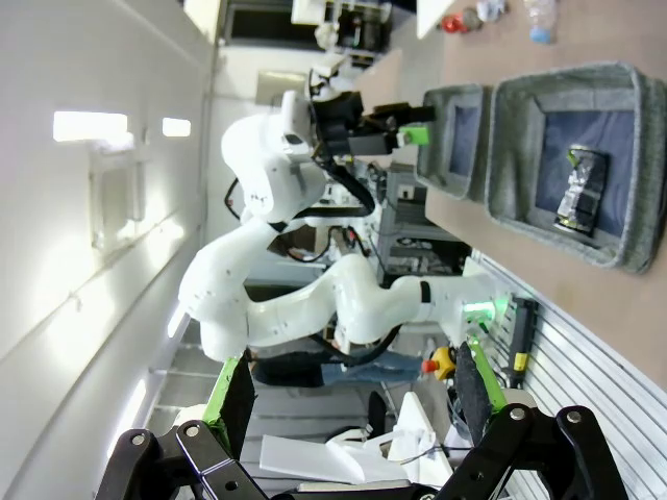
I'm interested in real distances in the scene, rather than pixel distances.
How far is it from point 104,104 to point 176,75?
5.663 ft

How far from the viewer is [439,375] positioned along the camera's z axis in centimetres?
105.5

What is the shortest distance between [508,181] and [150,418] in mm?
3527

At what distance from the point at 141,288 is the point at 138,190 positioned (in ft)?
2.925

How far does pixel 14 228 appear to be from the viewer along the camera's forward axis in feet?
4.759

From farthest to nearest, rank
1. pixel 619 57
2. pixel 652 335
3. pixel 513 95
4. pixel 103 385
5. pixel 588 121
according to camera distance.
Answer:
pixel 103 385 > pixel 513 95 > pixel 588 121 > pixel 619 57 > pixel 652 335

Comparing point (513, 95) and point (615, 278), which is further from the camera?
point (513, 95)

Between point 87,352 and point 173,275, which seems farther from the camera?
point 173,275

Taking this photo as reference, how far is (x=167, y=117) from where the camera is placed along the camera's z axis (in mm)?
3615

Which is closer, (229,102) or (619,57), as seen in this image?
(619,57)

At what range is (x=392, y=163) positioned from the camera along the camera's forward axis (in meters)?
2.040

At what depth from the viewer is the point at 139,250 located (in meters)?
3.166

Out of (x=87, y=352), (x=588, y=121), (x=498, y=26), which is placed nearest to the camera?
(x=588, y=121)

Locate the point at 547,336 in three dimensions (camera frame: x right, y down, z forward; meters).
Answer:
(0.446, 0.162, 0.695)

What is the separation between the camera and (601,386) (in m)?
0.517

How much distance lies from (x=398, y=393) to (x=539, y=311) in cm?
302.0

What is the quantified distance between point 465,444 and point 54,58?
105.63 inches

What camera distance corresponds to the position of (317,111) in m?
0.505

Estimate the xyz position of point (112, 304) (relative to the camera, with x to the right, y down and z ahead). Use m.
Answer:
(-1.708, 0.356, 2.613)

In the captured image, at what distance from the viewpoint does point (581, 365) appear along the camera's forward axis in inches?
22.81

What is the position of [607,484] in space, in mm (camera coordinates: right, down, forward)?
(65, 54, 62)

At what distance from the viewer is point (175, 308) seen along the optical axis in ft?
13.974

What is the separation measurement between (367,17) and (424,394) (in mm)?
4519
